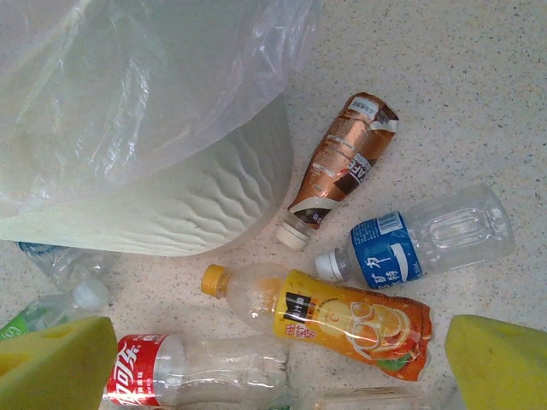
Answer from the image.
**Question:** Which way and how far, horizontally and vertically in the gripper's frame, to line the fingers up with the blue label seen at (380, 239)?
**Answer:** 0.087 m right and 0.076 m down.

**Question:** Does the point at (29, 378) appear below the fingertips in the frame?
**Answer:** Yes.

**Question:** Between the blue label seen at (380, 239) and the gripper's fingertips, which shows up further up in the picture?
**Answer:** The blue label seen at (380, 239).

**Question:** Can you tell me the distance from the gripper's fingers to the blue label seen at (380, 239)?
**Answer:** 0.208 m.

